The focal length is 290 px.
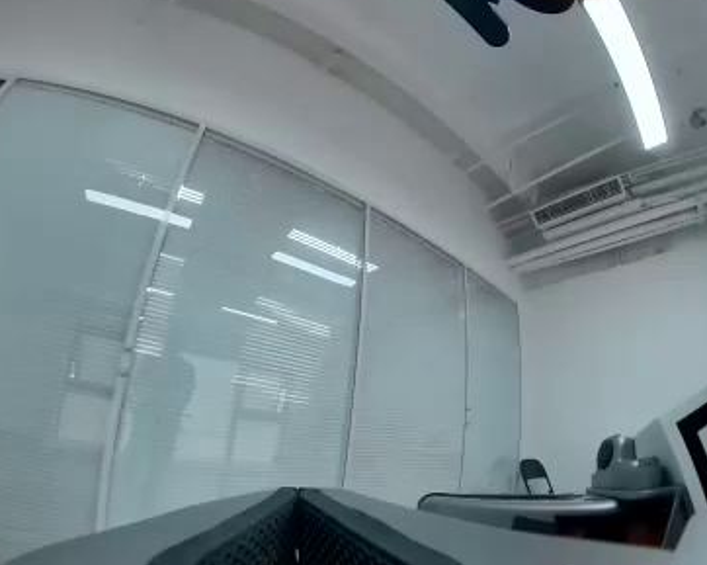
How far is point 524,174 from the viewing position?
292.6cm

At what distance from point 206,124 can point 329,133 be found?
85.9 centimetres

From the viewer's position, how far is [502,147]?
8.852 feet

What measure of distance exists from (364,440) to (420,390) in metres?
0.55

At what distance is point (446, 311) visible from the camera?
221.4cm

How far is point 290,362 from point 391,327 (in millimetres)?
717

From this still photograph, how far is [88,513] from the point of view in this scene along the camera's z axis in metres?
0.56

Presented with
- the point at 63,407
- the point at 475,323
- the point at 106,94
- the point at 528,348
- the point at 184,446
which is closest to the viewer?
the point at 63,407

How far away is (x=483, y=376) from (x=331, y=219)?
1.75m

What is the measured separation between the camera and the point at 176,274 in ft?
3.61

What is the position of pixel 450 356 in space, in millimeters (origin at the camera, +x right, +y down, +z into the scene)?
(710, 515, 2089)

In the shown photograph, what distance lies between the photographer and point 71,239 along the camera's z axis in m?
0.85

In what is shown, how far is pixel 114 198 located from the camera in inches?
39.83

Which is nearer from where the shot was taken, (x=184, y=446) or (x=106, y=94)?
(x=184, y=446)

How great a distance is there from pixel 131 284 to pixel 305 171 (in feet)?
3.81

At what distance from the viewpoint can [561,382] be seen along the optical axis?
267.1 centimetres

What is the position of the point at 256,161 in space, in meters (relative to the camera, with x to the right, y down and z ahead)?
(-0.509, -0.687, 1.566)

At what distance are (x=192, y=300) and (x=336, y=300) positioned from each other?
2.470 feet

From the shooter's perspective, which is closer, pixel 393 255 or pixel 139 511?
pixel 139 511

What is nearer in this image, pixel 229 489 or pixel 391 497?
pixel 229 489

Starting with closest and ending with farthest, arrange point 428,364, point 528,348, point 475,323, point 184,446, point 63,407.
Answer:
point 63,407
point 184,446
point 428,364
point 475,323
point 528,348

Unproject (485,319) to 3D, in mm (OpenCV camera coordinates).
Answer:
(1177, 298, 2587)

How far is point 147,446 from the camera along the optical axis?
2.631ft
